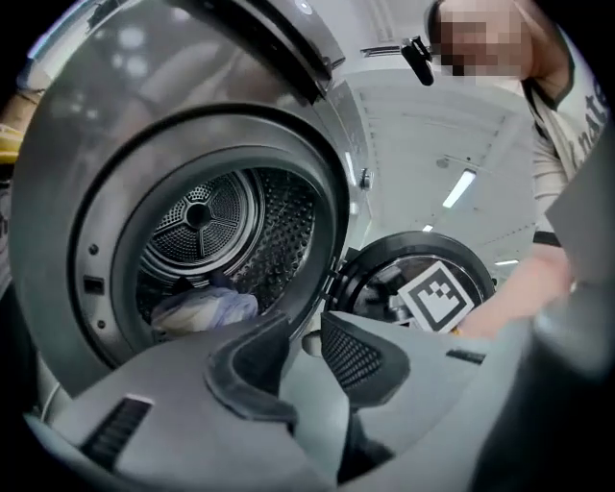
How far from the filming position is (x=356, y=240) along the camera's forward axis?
460.1 cm

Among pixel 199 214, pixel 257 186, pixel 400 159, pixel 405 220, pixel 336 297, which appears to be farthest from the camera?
pixel 405 220

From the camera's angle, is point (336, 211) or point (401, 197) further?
point (401, 197)

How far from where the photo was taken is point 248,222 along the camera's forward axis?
67.5 cm

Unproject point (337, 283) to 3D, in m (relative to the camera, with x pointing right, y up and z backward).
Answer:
(0.087, -0.114, -0.388)

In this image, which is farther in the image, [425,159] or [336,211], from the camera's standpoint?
[425,159]

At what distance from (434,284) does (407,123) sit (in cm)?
258.4

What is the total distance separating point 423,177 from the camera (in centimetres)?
235.9

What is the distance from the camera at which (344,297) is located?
1.203ft

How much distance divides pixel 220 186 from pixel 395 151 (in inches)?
114.55

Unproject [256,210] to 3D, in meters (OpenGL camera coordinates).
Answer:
(-0.240, 0.153, -0.671)

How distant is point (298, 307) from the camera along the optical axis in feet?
1.369

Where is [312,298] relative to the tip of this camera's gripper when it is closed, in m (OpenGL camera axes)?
(0.012, -0.112, -0.304)

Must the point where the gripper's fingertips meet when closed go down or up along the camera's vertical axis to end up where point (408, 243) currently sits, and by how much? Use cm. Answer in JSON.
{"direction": "up", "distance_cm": 5.1}

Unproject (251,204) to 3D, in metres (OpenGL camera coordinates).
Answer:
(-0.259, 0.182, -0.652)

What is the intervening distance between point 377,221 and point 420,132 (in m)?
4.481

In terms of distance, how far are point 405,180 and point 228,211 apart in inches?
142.41

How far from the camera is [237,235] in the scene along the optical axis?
665 millimetres

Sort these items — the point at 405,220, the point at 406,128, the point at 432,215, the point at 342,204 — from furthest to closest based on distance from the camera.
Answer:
the point at 405,220 → the point at 432,215 → the point at 406,128 → the point at 342,204

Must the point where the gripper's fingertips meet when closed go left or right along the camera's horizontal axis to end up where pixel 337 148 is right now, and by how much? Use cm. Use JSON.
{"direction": "right", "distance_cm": 4.4}

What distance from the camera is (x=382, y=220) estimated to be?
565.3 centimetres

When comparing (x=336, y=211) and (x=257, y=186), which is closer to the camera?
(x=336, y=211)

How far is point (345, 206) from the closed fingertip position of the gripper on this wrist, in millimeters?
273

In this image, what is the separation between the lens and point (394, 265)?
321 mm

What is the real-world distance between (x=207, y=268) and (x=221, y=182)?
382 mm

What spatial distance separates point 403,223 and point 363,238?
1.755m

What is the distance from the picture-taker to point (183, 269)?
48.6 cm
